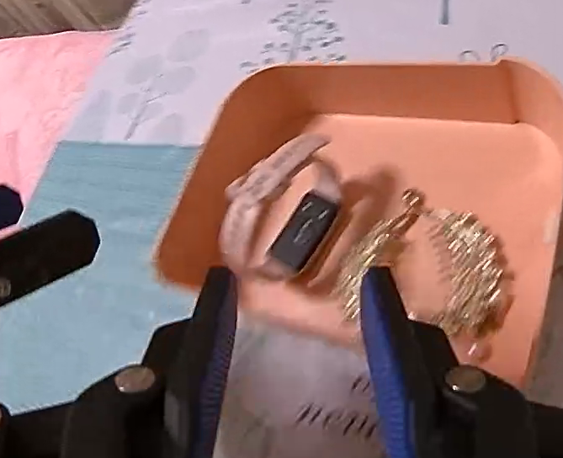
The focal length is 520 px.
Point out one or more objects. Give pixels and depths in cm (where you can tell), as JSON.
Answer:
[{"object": "pink tray", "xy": [540, 107], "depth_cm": 20.7}, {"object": "white band watch", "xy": [288, 208]}, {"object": "gold chain", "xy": [464, 258]}, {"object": "round white box", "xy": [296, 418], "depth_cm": 23.1}]

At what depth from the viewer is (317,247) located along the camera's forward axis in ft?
0.84

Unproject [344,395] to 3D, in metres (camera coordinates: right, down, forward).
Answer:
(0.028, 0.076, 0.225)

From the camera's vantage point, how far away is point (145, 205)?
0.34 metres

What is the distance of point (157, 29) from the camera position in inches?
16.69

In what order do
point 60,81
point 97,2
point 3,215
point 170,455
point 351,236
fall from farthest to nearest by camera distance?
1. point 97,2
2. point 60,81
3. point 351,236
4. point 3,215
5. point 170,455

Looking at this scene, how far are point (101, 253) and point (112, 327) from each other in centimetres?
5.7

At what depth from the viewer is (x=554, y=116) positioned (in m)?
0.20

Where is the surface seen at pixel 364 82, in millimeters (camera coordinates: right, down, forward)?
(42, -73, 249)

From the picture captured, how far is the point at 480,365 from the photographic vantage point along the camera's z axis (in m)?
0.20

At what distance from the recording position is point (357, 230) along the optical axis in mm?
255

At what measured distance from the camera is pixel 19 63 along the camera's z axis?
2.772ft

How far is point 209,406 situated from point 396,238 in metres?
0.17

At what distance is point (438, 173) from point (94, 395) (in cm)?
20.6

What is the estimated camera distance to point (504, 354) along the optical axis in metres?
0.20

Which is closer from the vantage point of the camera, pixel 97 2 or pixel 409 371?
pixel 409 371

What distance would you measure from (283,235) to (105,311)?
135 mm

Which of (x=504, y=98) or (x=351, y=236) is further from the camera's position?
(x=351, y=236)
